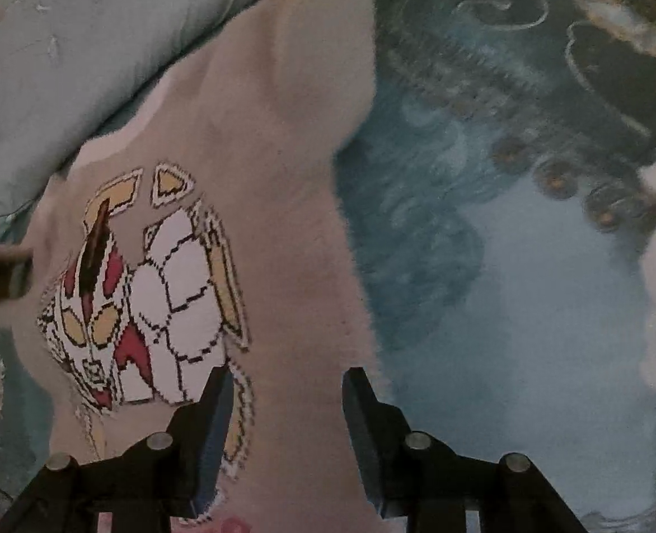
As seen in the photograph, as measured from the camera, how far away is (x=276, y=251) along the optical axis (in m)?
0.166

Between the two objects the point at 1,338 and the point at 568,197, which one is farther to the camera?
the point at 1,338

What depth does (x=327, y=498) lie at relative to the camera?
12.8cm

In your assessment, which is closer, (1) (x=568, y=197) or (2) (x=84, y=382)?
(1) (x=568, y=197)

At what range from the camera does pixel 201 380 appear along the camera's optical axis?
16.0 centimetres

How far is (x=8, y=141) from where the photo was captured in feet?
0.922

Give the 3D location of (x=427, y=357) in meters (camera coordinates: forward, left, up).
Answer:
(0.144, -0.045, -0.039)

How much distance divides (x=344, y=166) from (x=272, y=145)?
40 millimetres

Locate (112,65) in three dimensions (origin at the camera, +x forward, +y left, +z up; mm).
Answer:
(263, 216, 218)

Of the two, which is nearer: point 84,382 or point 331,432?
point 331,432

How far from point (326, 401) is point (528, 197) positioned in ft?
0.434

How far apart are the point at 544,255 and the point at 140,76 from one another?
0.375 meters

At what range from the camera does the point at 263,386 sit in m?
0.151

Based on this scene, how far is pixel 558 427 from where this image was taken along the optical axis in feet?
0.372

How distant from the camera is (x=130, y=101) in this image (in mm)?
294

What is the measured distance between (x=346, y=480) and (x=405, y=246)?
0.109 metres

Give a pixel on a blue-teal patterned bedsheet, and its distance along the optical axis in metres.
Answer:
[510, 267], 0.138 metres

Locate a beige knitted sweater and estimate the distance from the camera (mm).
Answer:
(286, 183), 172 mm

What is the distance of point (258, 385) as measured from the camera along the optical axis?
15.1 centimetres
